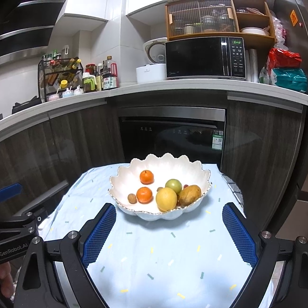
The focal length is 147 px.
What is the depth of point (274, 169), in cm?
50.2
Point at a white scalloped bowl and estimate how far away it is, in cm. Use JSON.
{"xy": [128, 175], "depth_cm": 46.8}
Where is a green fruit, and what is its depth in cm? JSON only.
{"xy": [174, 186], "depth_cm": 39.5}
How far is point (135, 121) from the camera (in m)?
0.75
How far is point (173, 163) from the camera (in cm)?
51.3
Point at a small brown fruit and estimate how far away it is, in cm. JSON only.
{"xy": [131, 197], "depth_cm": 38.3}
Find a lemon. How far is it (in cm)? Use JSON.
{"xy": [165, 198], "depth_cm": 34.6}
